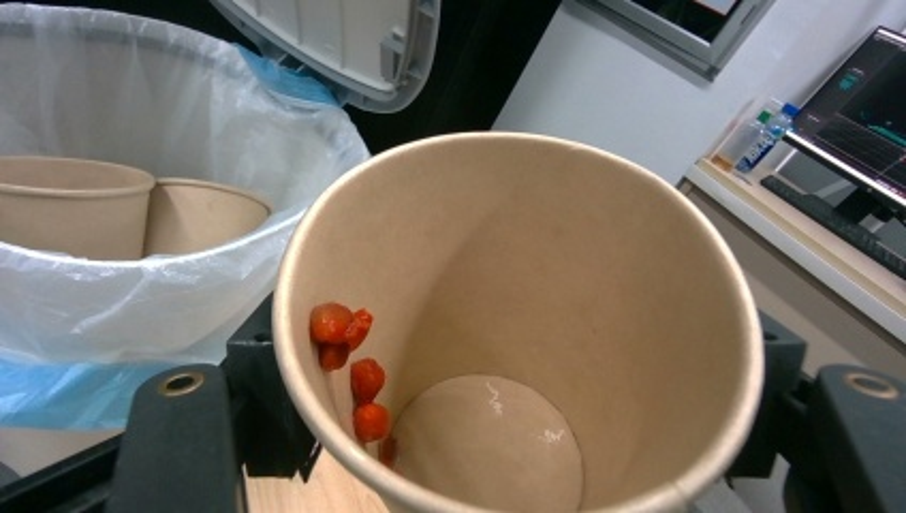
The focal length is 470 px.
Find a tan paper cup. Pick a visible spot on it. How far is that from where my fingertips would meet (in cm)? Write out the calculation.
Where the fingertips would meet: at (488, 283), depth ≈ 11.2 cm
Tan paper cup: at (541, 274), depth ≈ 12.5 cm
Forward = object depth - fingertip depth = 12.5 - 11.2 = 1.3 cm
Right of the fingertips ≈ 1.5 cm
Down from the fingertips ≈ -0.2 cm
Distance = √(forward² + right² + down²) = √(1.3² + 1.5² + (-0.2)²) = 2.0 cm
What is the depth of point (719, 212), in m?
1.264
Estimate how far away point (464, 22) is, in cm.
126.0
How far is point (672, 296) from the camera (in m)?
0.088
